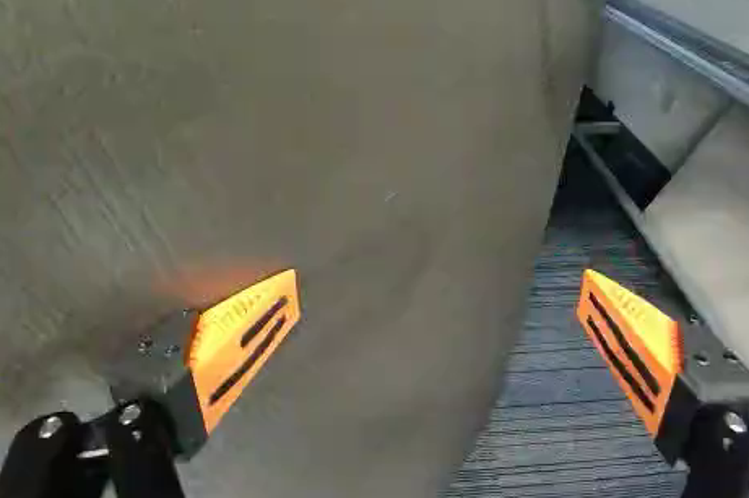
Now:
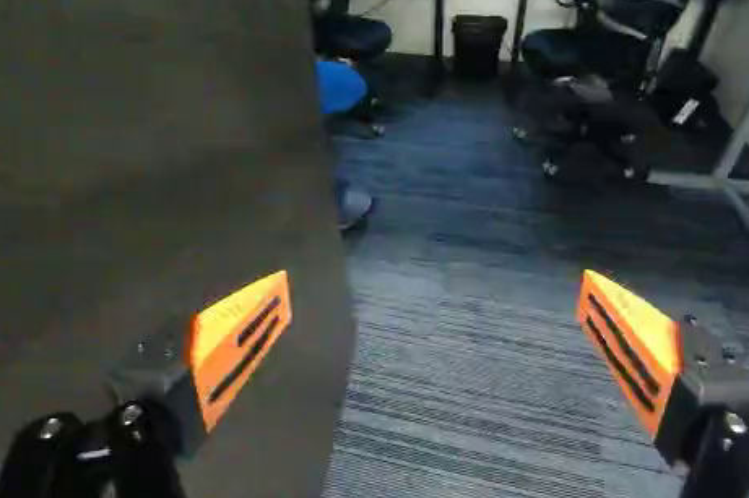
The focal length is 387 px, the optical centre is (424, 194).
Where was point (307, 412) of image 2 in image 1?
hidden
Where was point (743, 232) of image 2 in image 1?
[589, 166]
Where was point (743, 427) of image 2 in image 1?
on the gripper
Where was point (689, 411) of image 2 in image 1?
on the gripper
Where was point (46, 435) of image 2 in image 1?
on the gripper
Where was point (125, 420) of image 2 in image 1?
on the gripper
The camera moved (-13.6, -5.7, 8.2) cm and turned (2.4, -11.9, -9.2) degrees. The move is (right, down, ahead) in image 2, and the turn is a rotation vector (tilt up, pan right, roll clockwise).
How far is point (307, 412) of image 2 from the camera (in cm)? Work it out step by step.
In image 1: hidden, so can't triangulate
Depth ~ 70.2 cm
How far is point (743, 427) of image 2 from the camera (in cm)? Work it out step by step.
In image 1: it moves with the camera, so can't triangulate
Depth ~ 10.3 cm
